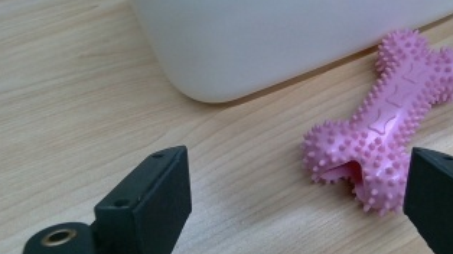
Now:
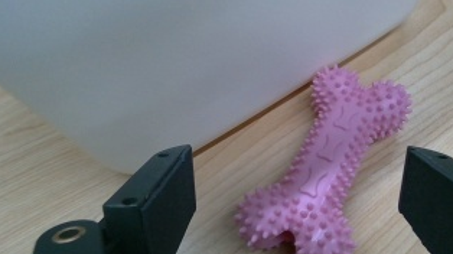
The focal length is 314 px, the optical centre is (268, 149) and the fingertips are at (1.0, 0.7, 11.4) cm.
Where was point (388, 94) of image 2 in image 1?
out of view
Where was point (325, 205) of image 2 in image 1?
[392, 142]
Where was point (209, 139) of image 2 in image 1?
[277, 80]
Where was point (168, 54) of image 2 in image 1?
out of view
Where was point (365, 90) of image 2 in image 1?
[434, 52]
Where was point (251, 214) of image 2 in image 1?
[322, 139]
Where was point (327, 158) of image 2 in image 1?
[396, 103]
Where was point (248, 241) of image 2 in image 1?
[315, 166]
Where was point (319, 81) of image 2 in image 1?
[389, 41]
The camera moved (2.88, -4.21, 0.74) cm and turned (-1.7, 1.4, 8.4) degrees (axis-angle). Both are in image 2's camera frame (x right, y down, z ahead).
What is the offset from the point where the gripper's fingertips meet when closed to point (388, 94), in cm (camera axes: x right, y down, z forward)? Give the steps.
In image 1: out of view, so can't triangulate
Estimated depth ≈ 17.0 cm
Right of the camera = (x - centre x) · depth / focal length = (388 - 268) · 17.0 / 314 = 6.5 cm
Down from the camera = (y - centre y) · depth / focal length = (94 - 149) · 17.0 / 314 = -3.0 cm
Offset = (right, down, depth) - fingertips = (6.5, -3.0, 17.0) - (1.0, 0.7, 11.4) = (5.5, -3.7, 5.6) cm
Between the fingers? no
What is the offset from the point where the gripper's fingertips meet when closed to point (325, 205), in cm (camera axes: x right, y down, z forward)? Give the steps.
In image 1: (392, 142)
Lens distortion: small
With the camera's turn undone = (392, 142) rotated by (1.7, -1.4, -8.4) degrees = (380, 115)
Parallax in y = 115 - 205 = -90 px
Pixels from centre = 115 - 149 = -34 px
Depth = (focal length · move down - pixels from centre · move ahead) / parallax = (314 · (-4.21) - (-34) · 0.74) / (-90) = (-1321.94 - (-25.16)) / (-90) = -1296.78 / (-90) = 14.4 cm
Right of the camera = (x - centre x) · depth / focal length = (325 - 268) · 14.4 / 314 = 2.6 cm
Down from the camera = (y - centre y) · depth / focal length = (205 - 149) · 14.4 / 314 = 2.6 cm
Offset = (right, down, depth) - fingertips = (2.6, 2.6, 14.4) - (1.0, 0.7, 11.4) = (1.6, 1.9, 3.0) cm
Between the fingers? no
